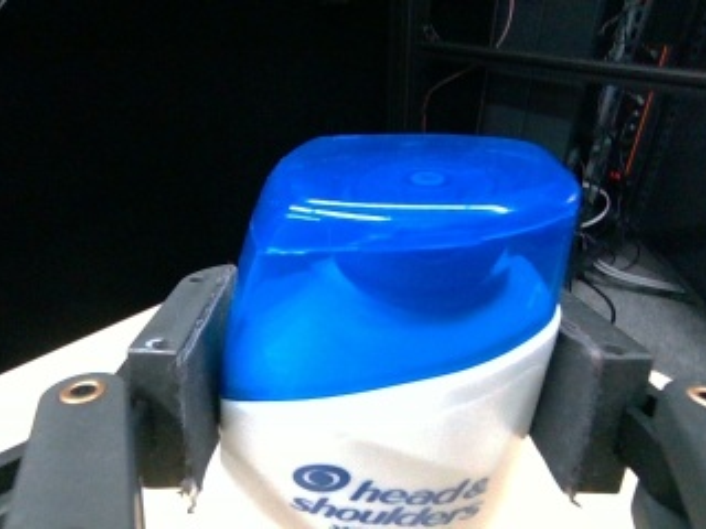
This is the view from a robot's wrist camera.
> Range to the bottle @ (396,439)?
Approximately 0.072 metres.
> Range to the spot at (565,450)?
Approximately 0.080 metres.
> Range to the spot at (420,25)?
Approximately 1.142 metres.
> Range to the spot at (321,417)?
Approximately 0.071 metres.
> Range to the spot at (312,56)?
Approximately 1.046 metres.
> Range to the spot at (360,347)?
Approximately 0.069 metres.
